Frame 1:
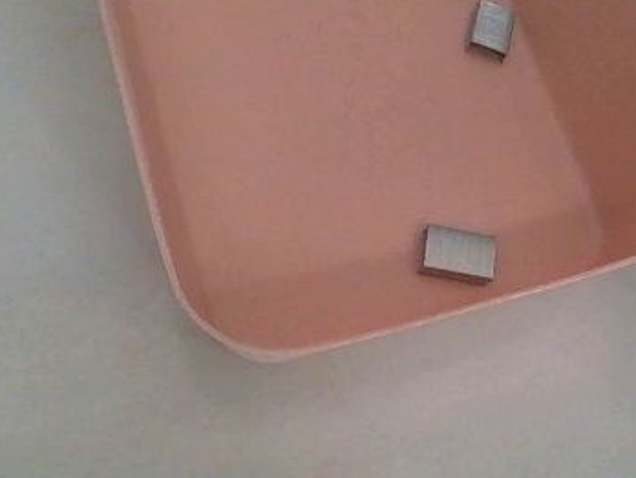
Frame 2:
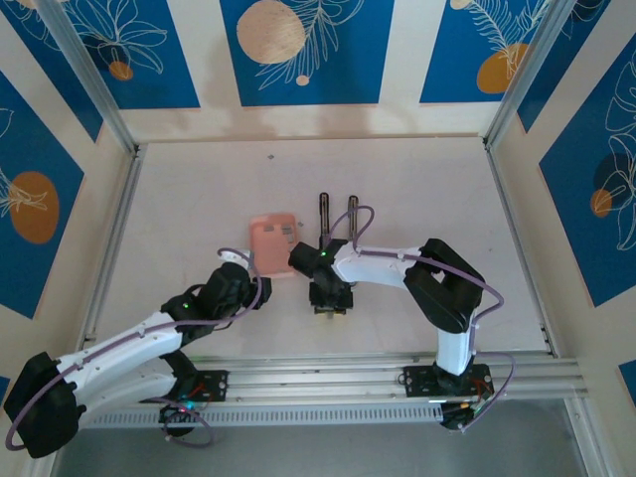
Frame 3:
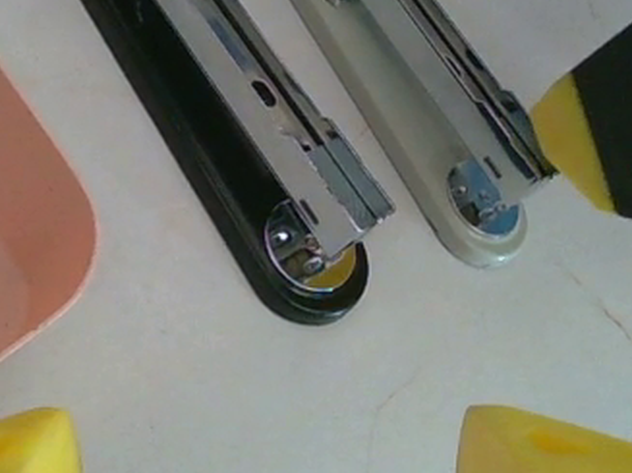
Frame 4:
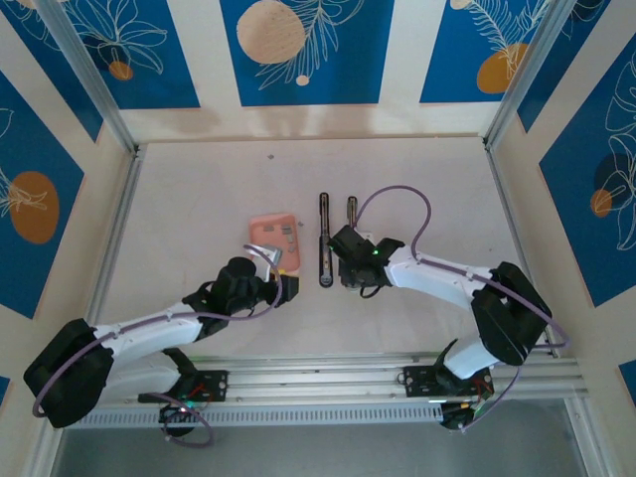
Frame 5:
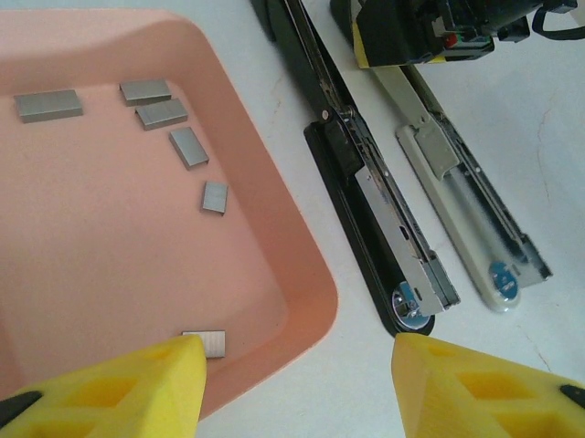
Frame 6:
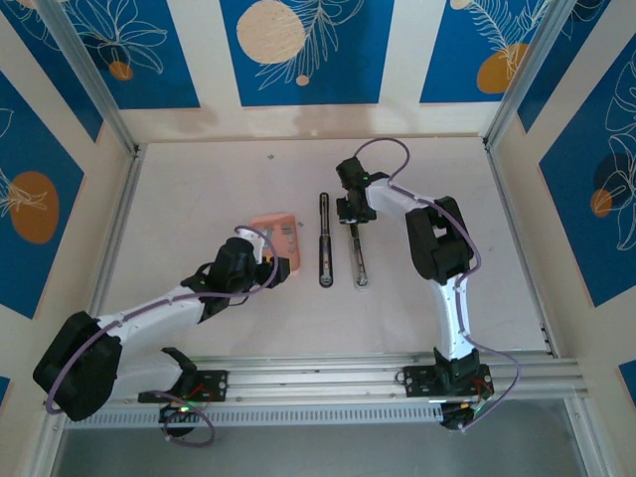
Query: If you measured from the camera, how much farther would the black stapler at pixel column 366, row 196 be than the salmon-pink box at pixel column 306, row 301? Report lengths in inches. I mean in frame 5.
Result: Approx. 1.8 inches
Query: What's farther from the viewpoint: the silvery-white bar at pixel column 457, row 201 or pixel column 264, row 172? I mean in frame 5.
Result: The silvery-white bar at pixel column 457, row 201
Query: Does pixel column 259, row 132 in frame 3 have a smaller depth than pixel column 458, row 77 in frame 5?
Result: Yep
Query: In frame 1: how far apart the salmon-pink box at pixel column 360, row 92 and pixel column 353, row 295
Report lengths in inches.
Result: Approx. 2.4 inches
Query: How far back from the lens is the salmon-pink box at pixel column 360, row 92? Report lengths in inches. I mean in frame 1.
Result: Approx. 8.2 inches
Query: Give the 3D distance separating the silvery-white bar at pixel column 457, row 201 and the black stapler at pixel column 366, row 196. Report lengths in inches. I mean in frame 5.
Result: Approx. 3.0 inches
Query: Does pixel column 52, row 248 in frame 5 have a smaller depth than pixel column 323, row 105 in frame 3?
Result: Yep
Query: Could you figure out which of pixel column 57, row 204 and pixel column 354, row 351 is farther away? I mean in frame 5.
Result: Pixel column 354, row 351
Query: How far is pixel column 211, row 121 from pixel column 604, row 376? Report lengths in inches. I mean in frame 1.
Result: Approx. 5.0 inches
